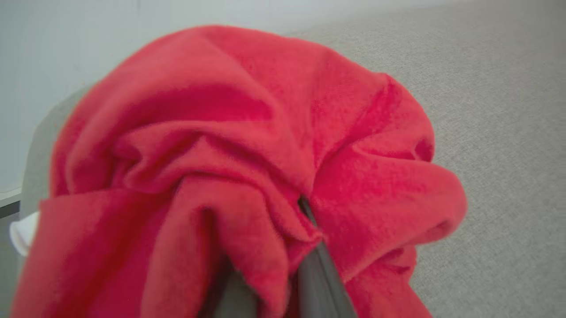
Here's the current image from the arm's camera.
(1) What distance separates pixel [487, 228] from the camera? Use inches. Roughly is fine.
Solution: about 5 inches
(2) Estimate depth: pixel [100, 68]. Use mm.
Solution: about 312 millimeters
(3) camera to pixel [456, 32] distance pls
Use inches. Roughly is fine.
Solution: about 9 inches
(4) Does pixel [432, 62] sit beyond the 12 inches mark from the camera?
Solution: nope
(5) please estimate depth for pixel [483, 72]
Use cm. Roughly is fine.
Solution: about 20 centimeters
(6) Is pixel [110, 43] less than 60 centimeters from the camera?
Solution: yep
